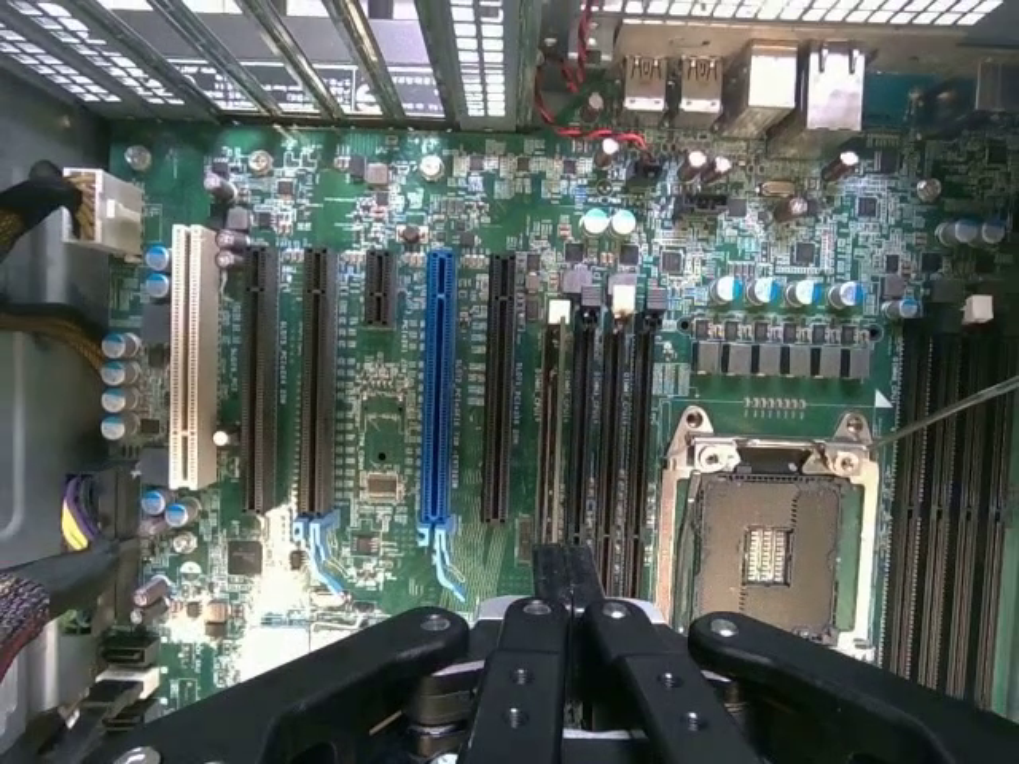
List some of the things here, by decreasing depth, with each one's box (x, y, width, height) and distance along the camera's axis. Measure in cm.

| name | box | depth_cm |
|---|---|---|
| green motherboard | [111, 124, 898, 584] | 20.9 |
| white power connector | [64, 169, 79, 92] | 19.1 |
| red wire | [533, 0, 115, 151] | 18.5 |

